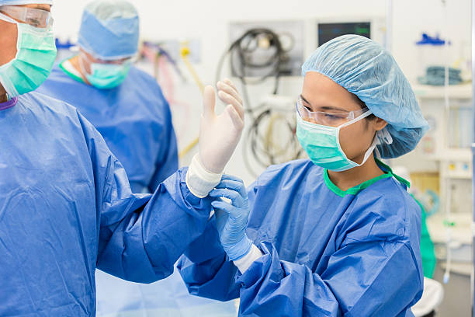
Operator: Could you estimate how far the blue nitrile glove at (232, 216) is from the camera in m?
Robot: about 1.41 metres
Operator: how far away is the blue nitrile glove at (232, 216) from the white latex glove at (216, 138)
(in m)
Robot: about 0.14 metres
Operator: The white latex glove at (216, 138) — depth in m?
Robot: about 1.38 metres
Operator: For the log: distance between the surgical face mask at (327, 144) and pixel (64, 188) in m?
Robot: about 0.48 metres
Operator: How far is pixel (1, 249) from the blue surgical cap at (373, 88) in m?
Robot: about 0.69 metres
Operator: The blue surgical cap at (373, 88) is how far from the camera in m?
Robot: about 1.46 metres
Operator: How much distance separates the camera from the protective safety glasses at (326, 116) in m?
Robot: about 1.49 metres
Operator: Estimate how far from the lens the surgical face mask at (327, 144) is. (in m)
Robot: about 1.49 metres
